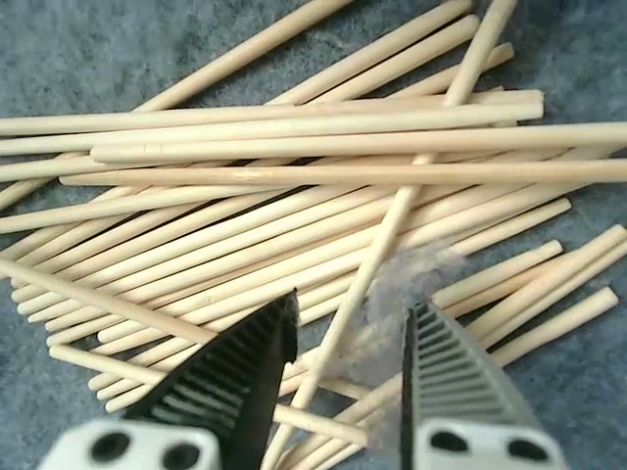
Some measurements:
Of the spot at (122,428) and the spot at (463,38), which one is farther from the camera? The farther one is the spot at (463,38).
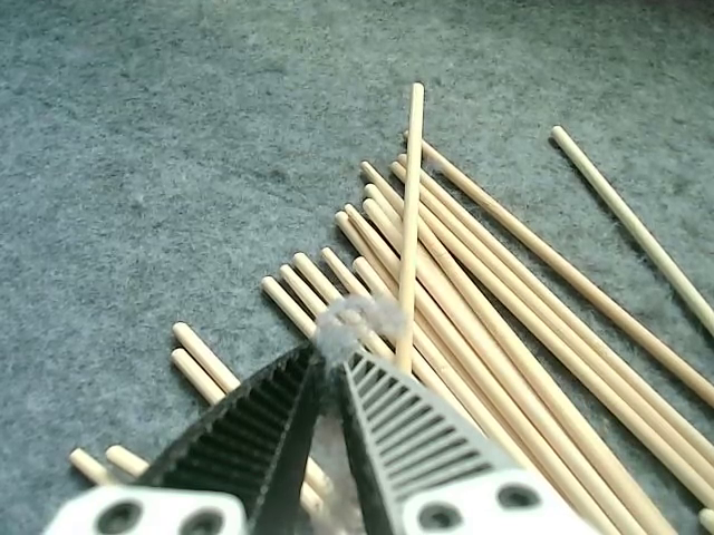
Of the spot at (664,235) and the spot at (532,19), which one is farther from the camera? The farther one is the spot at (532,19).
